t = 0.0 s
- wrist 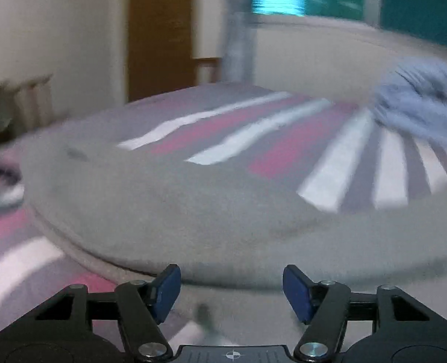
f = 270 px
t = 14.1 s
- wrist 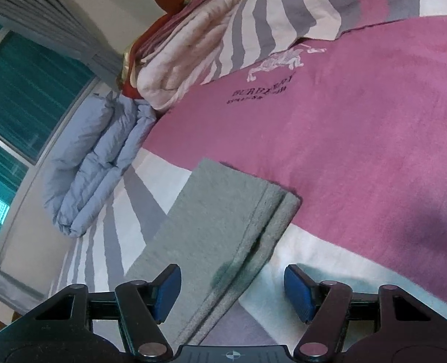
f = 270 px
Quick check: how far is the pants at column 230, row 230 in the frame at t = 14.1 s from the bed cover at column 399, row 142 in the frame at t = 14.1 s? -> 0.15 meters.
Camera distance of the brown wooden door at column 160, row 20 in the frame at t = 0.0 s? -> 1.90 meters.
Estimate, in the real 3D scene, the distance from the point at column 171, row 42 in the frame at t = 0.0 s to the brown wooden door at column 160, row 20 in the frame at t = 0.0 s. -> 0.24 meters.
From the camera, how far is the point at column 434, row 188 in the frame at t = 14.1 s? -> 0.12 meters.
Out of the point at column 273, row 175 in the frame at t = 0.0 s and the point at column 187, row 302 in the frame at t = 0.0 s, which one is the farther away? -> The point at column 273, row 175 in the frame at t = 0.0 s.
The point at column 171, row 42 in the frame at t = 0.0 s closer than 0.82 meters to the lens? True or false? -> False.
